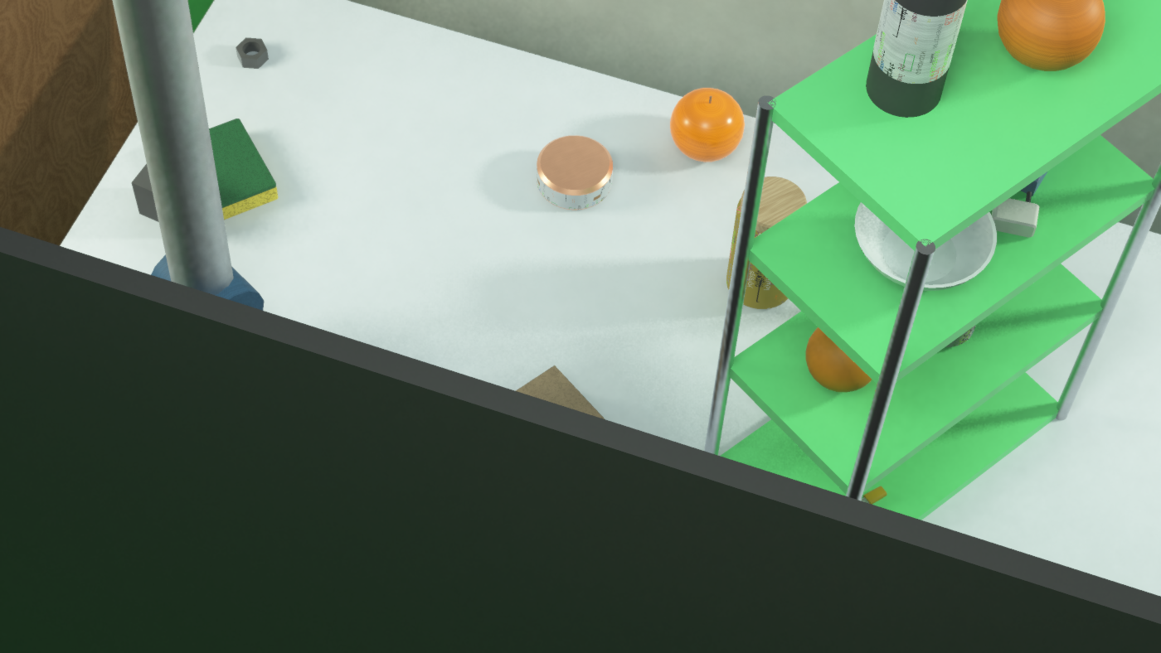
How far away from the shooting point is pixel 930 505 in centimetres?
201.3

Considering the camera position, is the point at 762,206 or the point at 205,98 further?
the point at 205,98

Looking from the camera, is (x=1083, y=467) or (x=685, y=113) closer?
(x=1083, y=467)

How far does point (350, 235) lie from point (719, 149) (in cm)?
42.0

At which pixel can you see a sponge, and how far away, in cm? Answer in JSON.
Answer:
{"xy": [240, 170], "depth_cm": 221.0}

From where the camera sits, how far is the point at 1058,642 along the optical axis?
4.492 ft

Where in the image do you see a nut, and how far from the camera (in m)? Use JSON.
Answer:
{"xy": [253, 59], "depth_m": 2.316}

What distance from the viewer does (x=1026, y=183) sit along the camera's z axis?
154.0cm

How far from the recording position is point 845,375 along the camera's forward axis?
1.818m

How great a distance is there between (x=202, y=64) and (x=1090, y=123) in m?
1.148

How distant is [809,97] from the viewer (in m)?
1.569

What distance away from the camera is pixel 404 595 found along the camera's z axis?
5.522ft

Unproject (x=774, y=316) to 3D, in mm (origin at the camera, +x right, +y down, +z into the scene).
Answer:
(209, -11, 2155)

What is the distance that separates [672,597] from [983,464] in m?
0.631

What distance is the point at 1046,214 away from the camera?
5.737 feet

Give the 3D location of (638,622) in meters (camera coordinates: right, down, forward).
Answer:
(0.046, 0.233, 1.570)

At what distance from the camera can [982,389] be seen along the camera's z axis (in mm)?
1869

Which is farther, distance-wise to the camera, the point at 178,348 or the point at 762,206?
the point at 762,206

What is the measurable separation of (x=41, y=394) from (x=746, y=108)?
4.181ft
